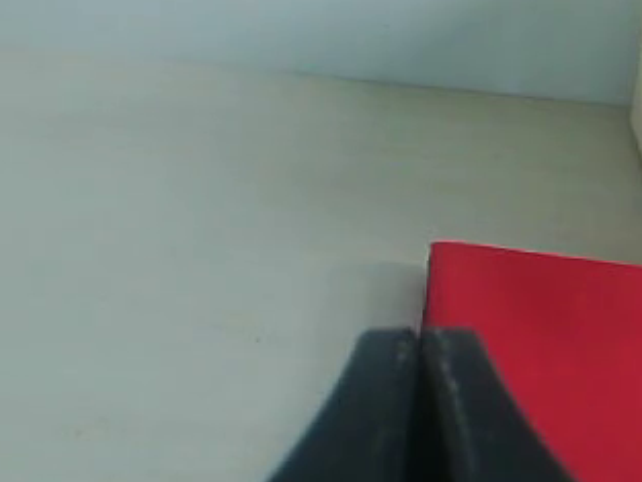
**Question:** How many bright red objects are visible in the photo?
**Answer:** There is one bright red object.

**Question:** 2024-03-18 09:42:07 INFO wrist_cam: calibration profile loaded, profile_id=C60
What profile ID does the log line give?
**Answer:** The profile ID in the log line is C60.

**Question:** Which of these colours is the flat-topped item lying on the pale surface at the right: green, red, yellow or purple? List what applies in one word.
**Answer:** Red

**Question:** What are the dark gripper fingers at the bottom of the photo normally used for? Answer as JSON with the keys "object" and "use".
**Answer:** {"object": "gripper fingers", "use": "grasping and holding objects"}

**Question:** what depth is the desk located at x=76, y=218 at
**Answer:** Looks like 20.8 in.

